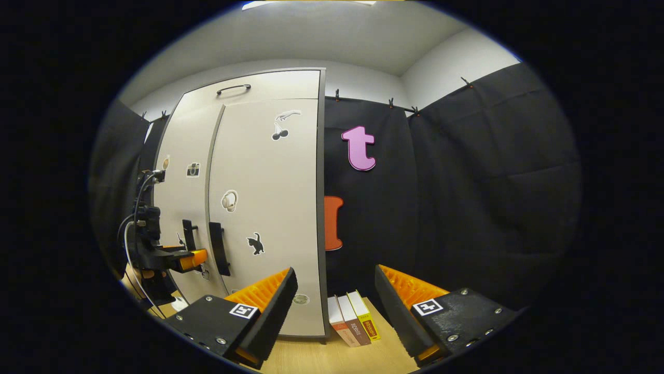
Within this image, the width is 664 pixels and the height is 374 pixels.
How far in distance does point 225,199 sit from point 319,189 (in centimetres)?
21.0

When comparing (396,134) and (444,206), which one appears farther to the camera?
(396,134)

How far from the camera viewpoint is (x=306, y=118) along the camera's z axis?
35.0 cm

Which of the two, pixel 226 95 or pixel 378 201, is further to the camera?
pixel 378 201

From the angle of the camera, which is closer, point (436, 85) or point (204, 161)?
point (204, 161)

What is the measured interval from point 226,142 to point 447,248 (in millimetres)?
979

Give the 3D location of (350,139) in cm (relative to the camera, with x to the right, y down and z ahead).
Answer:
(9.1, -30.7, 82.7)

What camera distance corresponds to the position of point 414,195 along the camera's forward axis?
2.744ft

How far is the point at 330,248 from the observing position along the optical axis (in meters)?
0.761

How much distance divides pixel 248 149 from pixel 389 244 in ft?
2.608

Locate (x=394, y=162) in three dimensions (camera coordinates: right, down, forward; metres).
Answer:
(0.335, -0.178, 0.847)

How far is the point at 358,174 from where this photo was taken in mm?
816

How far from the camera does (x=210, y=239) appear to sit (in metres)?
0.272

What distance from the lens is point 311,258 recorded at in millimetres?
331

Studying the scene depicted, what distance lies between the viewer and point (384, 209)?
0.809 m

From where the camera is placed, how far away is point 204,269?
0.269 metres

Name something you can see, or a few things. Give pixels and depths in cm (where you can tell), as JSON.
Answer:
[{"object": "wooden floor", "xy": [332, 358]}, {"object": "cabinet", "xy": [259, 208], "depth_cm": 32.1}]

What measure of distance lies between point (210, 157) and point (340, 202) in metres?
0.606
